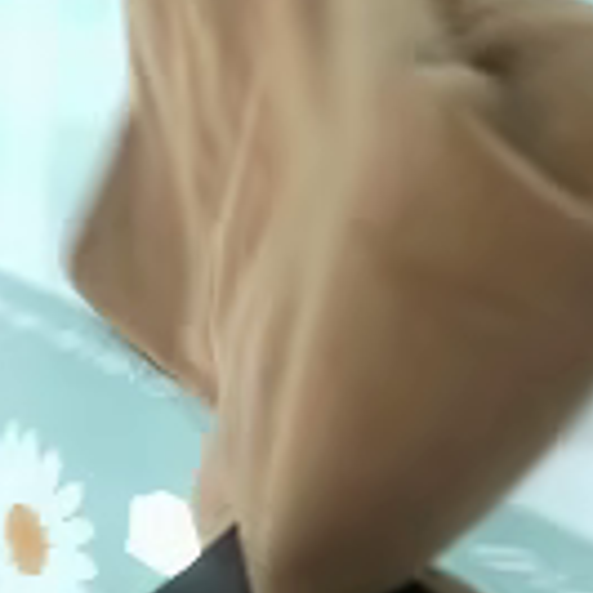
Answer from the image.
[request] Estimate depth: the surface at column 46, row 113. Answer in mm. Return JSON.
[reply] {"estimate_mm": 468}
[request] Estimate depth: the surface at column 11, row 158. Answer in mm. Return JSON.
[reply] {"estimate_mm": 495}
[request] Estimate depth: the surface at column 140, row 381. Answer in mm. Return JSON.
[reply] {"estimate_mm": 447}
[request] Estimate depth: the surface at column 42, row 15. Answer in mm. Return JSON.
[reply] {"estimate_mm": 459}
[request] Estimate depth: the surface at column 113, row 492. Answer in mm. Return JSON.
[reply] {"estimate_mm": 472}
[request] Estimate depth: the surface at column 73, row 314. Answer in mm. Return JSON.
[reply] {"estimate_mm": 474}
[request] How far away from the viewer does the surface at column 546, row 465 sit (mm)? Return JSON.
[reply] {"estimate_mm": 311}
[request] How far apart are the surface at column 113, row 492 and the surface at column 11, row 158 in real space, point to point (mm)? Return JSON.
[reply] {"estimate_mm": 168}
